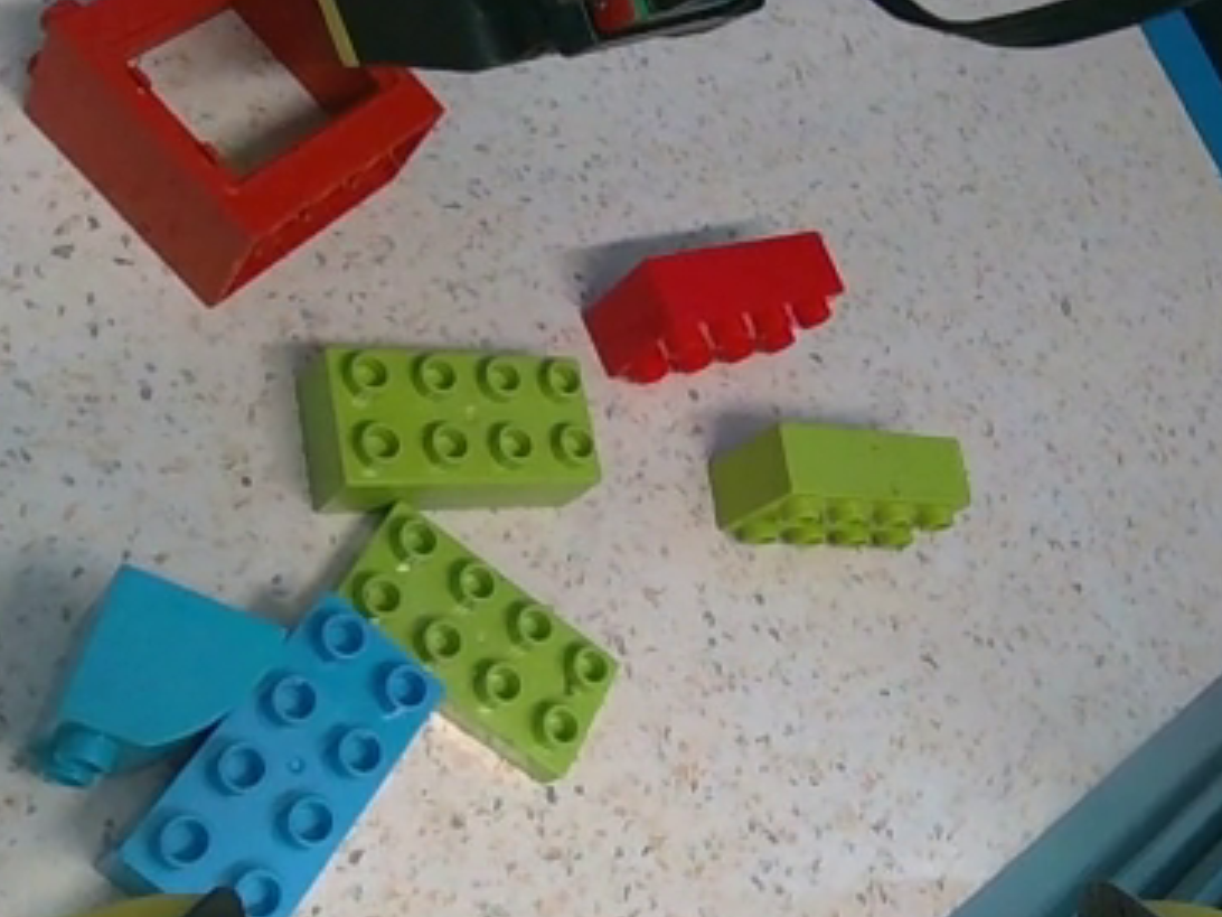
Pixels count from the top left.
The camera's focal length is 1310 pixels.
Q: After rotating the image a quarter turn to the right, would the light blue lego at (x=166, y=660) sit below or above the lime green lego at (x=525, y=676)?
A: Above
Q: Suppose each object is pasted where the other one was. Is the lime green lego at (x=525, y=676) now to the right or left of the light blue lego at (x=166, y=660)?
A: Left
